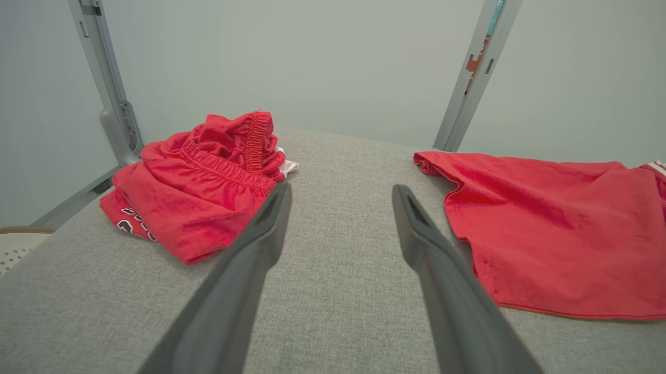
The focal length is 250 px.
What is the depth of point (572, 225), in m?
0.268
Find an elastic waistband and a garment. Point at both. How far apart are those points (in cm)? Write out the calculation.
Elastic waistband: pixel (218, 165), depth ≈ 23.5 cm
Garment: pixel (186, 199), depth ≈ 20.3 cm
Gap in the image plane ≈ 3.2 cm
Depth gap = 23.5 - 20.3 = 3.2 cm
Straight-line distance = √(gap in the image plane² + depth gap²) = √(3.2² + 3.2²) = 4.5 cm
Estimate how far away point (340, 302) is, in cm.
18.8
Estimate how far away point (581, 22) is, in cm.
54.0
